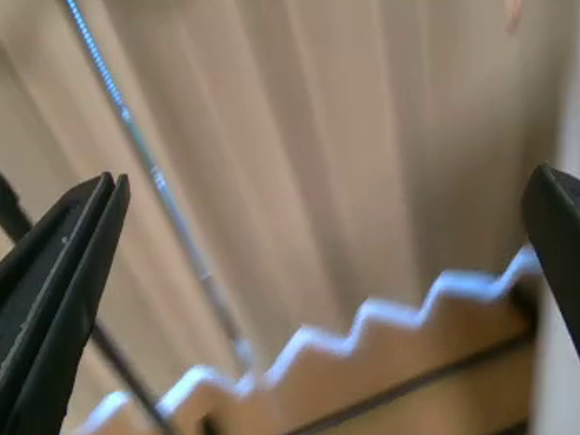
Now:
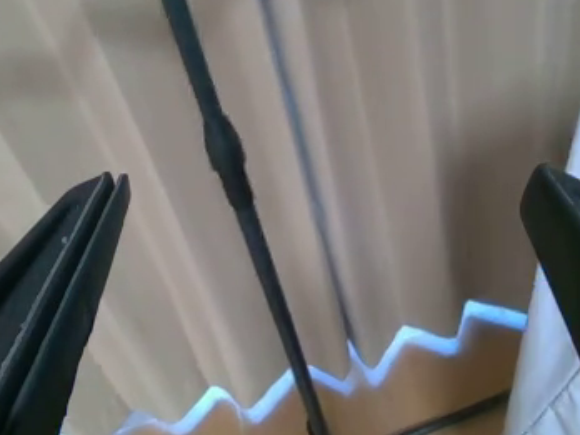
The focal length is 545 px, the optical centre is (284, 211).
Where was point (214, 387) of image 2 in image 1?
[110, 396]
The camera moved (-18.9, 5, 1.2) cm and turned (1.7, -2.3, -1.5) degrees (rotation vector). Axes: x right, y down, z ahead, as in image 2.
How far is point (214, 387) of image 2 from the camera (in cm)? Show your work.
Match in image 1: (110, 396)
Lens distortion: small
Without the rotation = (110, 396) rotated by (-1.7, 2.3, 1.5) degrees = (127, 408)
Shift in x = 127 - 214 = -87 px
Pixels from centre = 127 - 284 = -157 px
Depth = (focal length * move right - pixels from centre * move ahead) / shift = (545 * (-18.9) - (-157) * 1.2) / (-87) = (-10300.5 - (-188.4)) / (-87) = -10112.1 / (-87) = 116.2 cm
